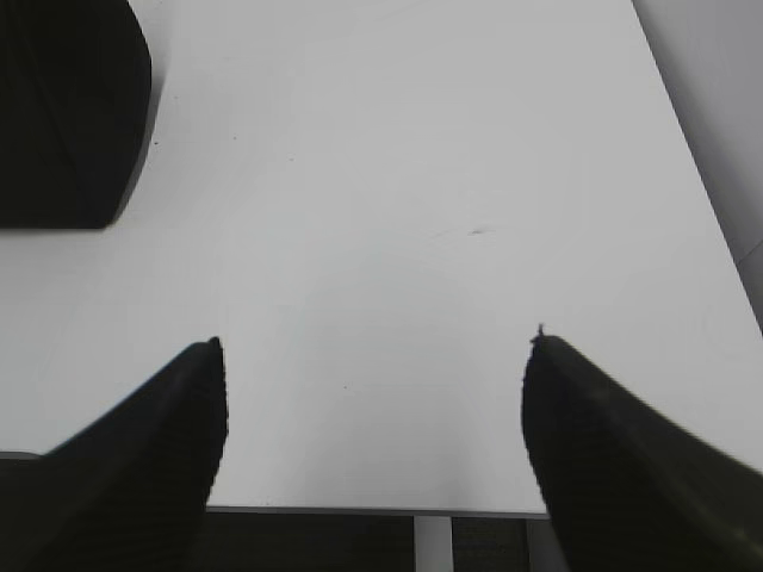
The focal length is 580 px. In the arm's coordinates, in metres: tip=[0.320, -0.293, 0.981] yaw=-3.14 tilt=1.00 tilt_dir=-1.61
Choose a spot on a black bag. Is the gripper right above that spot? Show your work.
Black bag: pixel (75, 60)
Going straight down, the gripper lands at: (347, 539)
Error right in the picture: about -0.160 m
Error up in the picture: about 0.236 m
Picture right, in the arm's axes = (cos(yaw), sin(yaw)) = (cos(-3.14), sin(-3.14)) = (-1.000, -0.002)
Picture up, in the arm's axes = (-sin(yaw), cos(yaw)) = (0.002, -1.000)
Move = error right * picture right + error up * picture up = -0.160 * (-1.000, -0.002) + 0.236 * (0.002, -1.000) = (0.160, -0.236) m
New position = tip + move = (0.320, -0.293) + (0.160, -0.236) = (0.480, -0.529) m
Distance to move = sqrt(0.160^2 + (-0.236)^2) = 0.285 m
Lined up (within 0.02 m)? 0.285 >= 0.02, so no
